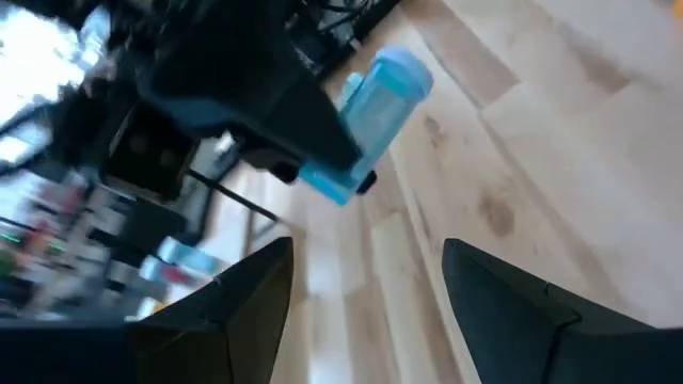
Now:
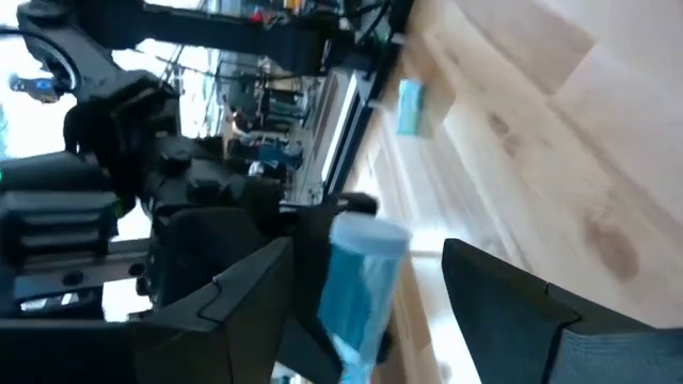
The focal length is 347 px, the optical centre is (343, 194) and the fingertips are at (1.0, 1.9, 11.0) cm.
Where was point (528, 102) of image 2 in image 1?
[461, 110]
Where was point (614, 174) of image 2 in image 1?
[513, 168]
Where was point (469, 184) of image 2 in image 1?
[390, 169]
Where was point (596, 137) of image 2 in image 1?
[506, 142]
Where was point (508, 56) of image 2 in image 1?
[454, 77]
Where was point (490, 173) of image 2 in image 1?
[413, 159]
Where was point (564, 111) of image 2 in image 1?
[488, 121]
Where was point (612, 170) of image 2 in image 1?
[512, 165]
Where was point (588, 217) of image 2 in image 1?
[486, 192]
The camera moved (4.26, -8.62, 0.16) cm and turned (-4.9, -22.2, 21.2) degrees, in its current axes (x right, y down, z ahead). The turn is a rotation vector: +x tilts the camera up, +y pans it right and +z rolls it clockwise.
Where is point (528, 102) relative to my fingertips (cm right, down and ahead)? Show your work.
Same point in image 1: (461, 110)
Lens distortion: small
Without the rotation = (461, 110) rotated by (4.9, 22.2, -21.2) degrees = (588, -22)
Shift in y = -22 - 102 = -124 px
Pixels from centre = -22 - 194 = -216 px
Depth = (focal length * move down - pixels from centre * move ahead) / shift = (347 * (-8.62) - (-216) * 0.16) / (-124) = (-2991.14 - (-34.56)) / (-124) = -2956.58 / (-124) = 23.8 cm
Right of the camera: about 12.8 cm
Down from the camera: about -6.4 cm
Offset = (right, down, depth) - fingertips = (12.8, -6.4, 23.8) - (1.0, 1.9, 11.0) = (11.8, -8.3, 12.8) cm
Would the fingertips close on that exact spot? no
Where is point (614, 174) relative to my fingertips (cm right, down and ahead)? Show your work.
Same point in image 1: (513, 168)
Lens distortion: small
Without the rotation = (513, 168) rotated by (4.9, 22.2, -21.2) degrees = (696, 12)
Shift in y = 12 - 174 = -162 px
Pixels from centre = 12 - 194 = -182 px
Depth = (focal length * move down - pixels from centre * move ahead) / shift = (347 * (-8.62) - (-182) * 0.16) / (-162) = (-2991.14 - (-29.12)) / (-162) = -2962.02 / (-162) = 18.3 cm
Right of the camera: about 14.5 cm
Down from the camera: about -1.1 cm
Offset = (right, down, depth) - fingertips = (14.5, -1.1, 18.3) - (1.0, 1.9, 11.0) = (13.5, -3.0, 7.3) cm
Would the fingertips close on that exact spot? no
